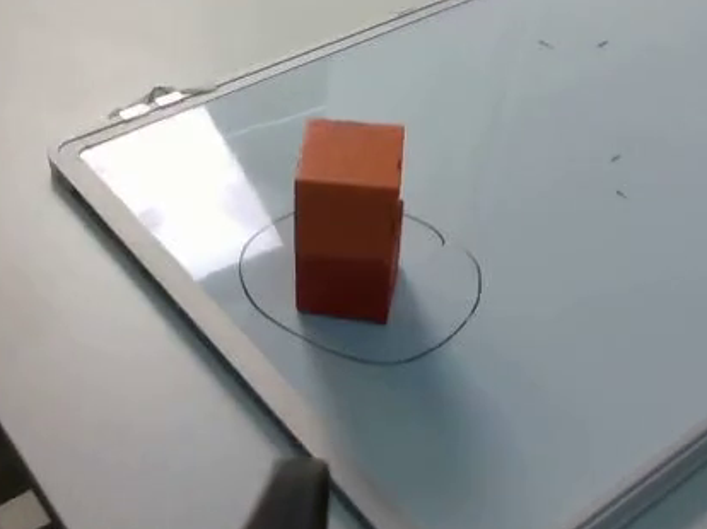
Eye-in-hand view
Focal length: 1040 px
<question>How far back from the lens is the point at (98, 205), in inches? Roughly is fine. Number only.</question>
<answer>24</answer>
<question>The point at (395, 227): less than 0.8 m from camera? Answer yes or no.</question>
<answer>Yes.</answer>
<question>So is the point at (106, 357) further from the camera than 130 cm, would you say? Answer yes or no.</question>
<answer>No.</answer>
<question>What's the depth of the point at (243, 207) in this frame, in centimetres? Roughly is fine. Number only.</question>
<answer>62</answer>
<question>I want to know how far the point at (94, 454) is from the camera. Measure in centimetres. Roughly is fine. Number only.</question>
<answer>49</answer>
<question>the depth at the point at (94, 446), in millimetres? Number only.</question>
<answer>495</answer>
